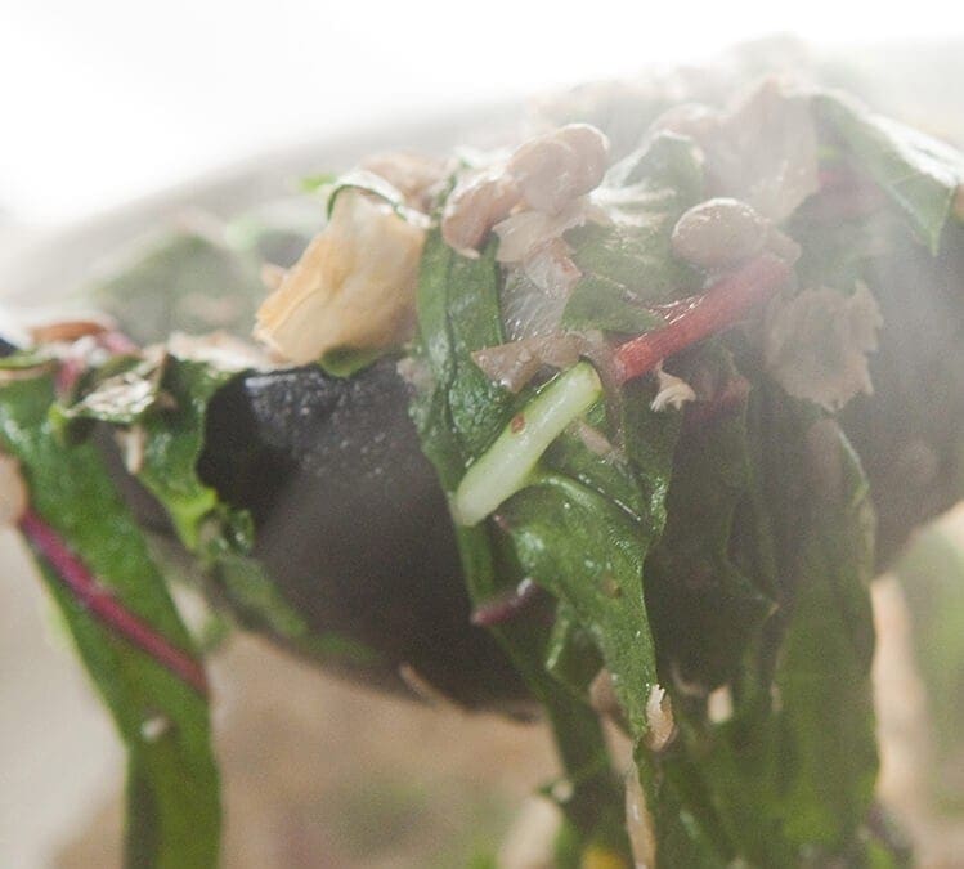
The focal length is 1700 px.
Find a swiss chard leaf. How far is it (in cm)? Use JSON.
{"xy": [484, 547], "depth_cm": 19.4}
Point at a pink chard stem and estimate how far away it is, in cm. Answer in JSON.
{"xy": [108, 603], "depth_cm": 22.0}
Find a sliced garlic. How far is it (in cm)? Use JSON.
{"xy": [346, 285], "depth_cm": 18.3}
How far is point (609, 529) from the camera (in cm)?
16.8
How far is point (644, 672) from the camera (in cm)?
16.9
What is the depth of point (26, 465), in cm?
21.7
